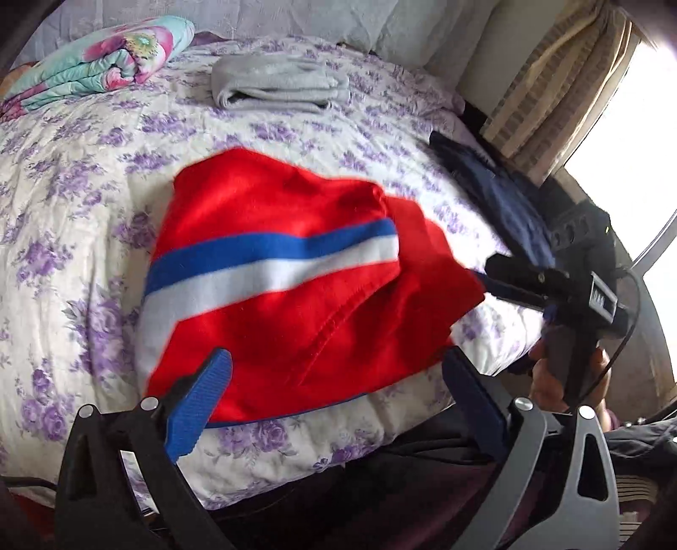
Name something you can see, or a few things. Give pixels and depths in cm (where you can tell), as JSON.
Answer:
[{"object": "rolled floral blanket", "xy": [97, 59]}, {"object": "dark navy garment", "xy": [495, 195], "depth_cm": 42.3}, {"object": "red pants", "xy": [295, 305], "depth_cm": 13.8}, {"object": "flowered bed", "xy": [63, 203]}]

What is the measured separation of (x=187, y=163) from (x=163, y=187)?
4.7 centimetres

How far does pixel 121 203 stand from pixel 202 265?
126mm

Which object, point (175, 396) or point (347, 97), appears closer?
point (175, 396)

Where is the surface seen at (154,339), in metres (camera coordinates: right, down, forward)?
(-0.095, 0.032, 0.109)

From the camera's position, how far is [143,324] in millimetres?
111

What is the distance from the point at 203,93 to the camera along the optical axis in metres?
0.323

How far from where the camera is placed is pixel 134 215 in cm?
16.2

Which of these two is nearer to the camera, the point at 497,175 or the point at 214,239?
the point at 214,239

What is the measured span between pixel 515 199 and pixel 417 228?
42.4cm

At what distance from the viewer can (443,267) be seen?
17.7 centimetres

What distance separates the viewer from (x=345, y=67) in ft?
1.954

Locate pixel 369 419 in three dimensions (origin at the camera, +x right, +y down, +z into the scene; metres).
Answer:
(0.022, 0.095, 0.154)

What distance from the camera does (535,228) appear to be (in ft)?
1.405

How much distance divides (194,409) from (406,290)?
0.456ft

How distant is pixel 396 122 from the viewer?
0.584 m

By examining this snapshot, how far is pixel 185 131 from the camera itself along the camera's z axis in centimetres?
24.7
